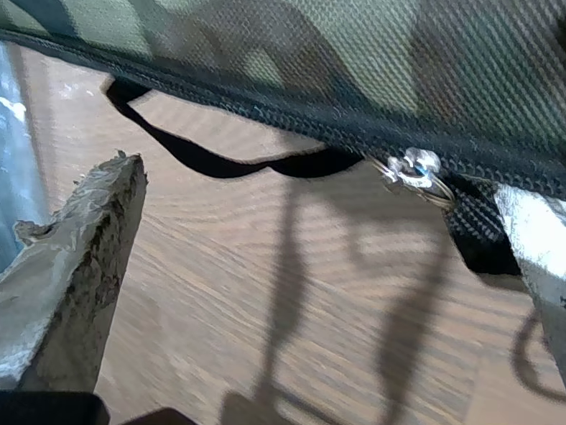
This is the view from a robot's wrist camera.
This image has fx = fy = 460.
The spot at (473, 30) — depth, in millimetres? 69 mm.
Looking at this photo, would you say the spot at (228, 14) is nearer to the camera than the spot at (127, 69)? Yep.
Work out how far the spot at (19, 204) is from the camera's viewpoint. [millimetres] 485 mm.
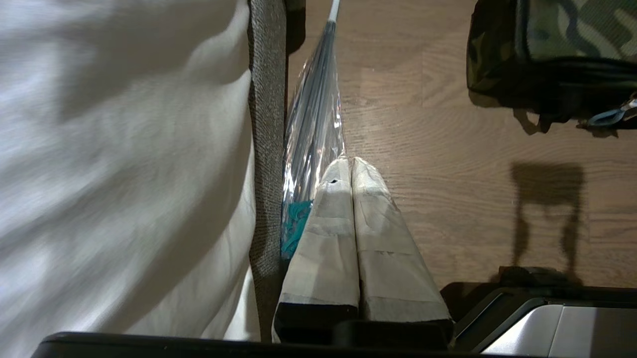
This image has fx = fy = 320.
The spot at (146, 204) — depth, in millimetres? 122 mm.
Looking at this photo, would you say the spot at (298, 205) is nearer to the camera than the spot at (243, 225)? Nope.
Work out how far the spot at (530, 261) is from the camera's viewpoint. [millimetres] 586 mm.
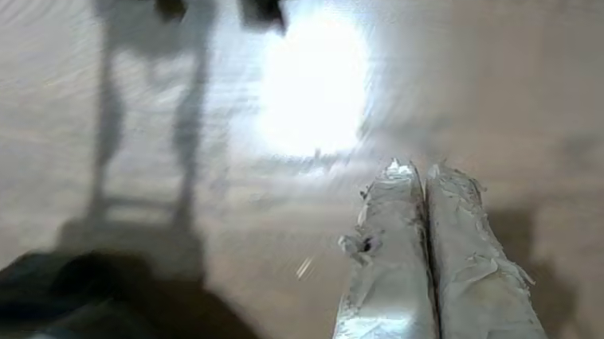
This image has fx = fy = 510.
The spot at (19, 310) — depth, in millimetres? 387 mm.
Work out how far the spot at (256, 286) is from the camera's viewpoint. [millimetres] 576 mm.
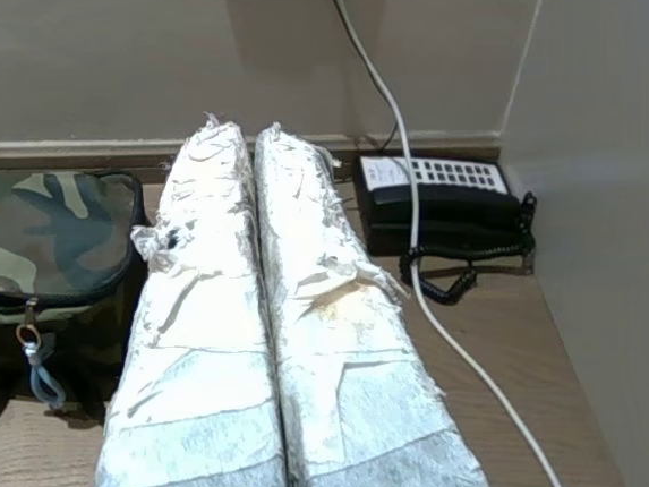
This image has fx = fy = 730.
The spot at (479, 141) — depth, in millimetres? 1099 mm.
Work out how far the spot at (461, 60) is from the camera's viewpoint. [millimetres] 1008 mm.
